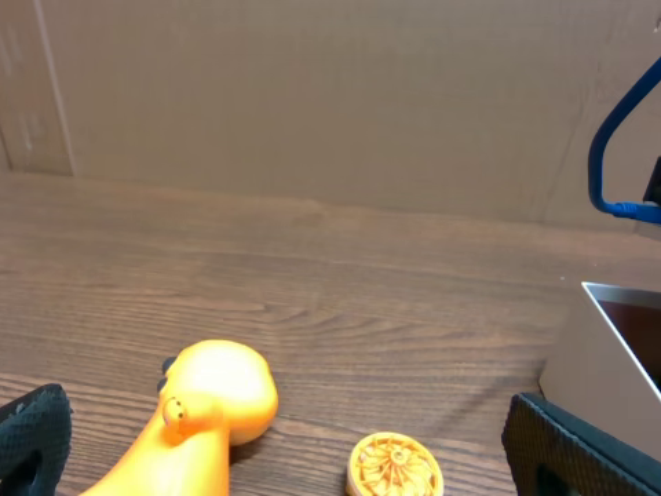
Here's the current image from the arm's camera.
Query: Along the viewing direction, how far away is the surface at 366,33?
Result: about 51.5 cm
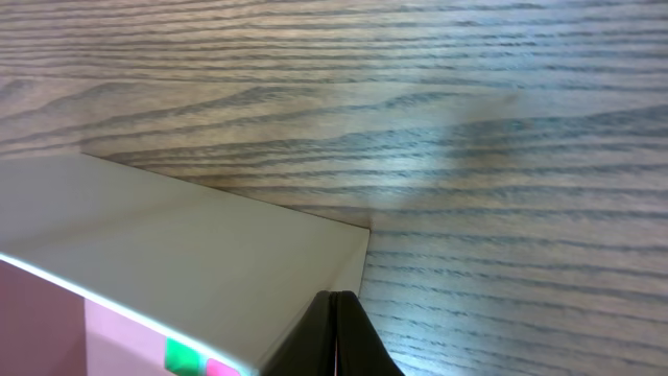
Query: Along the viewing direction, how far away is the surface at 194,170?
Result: about 18.0 cm
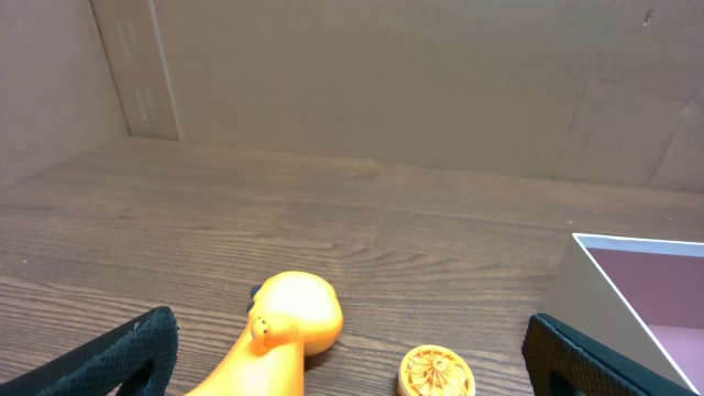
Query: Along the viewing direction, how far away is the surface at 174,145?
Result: about 64.8 cm
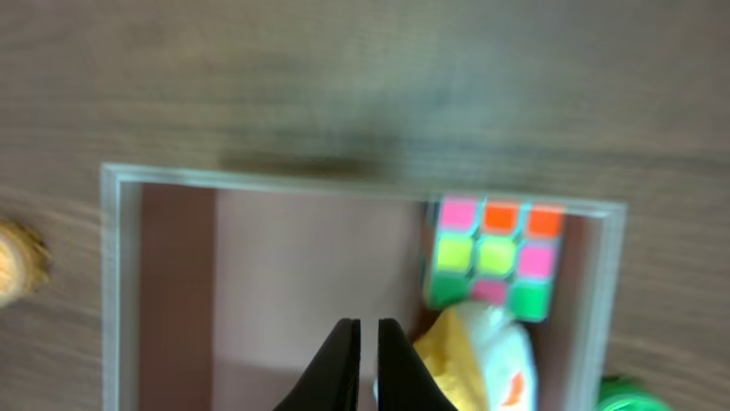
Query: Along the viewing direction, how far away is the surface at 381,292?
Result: about 23.4 cm
